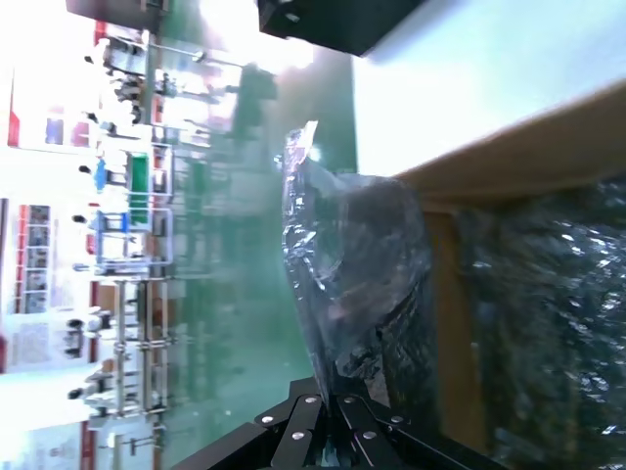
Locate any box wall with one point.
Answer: <510, 162>
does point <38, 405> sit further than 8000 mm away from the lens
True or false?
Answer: False.
